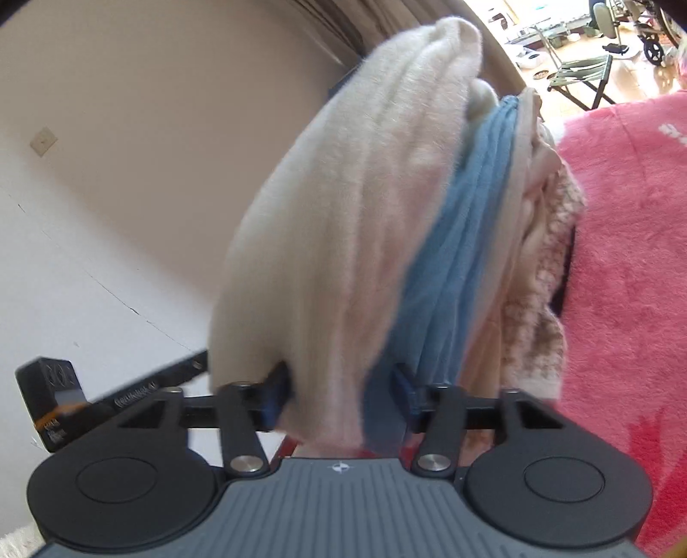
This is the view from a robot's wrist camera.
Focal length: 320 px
Measured from the camera, the surface at 564,506 is thirty-nine millimetres away.
From where the picture was taken, the surface at 97,271 is about six hundred ninety-three millimetres away.
The image puts the surface at 223,106 at a depth of eight hundred seventy-three millimetres.
The distance between the lens and the surface at 121,231 is seven hundred thirty millimetres.
Measured from the camera, the closer of the surface at 83,185 and the surface at 235,201 is the surface at 83,185.
